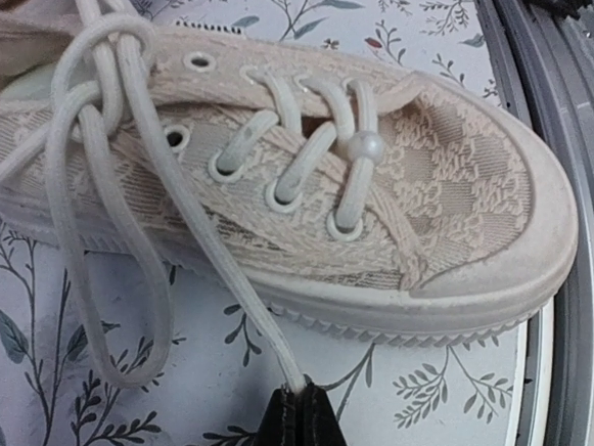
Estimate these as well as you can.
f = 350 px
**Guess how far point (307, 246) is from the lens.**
81 mm.

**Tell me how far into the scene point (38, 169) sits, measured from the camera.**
74 mm.

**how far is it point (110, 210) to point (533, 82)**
262 mm.

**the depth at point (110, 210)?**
74 mm.

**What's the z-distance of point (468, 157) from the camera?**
99 mm.

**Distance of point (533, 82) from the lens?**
195 mm.

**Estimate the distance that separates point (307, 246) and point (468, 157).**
61 mm.

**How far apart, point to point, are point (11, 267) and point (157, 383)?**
91 mm.

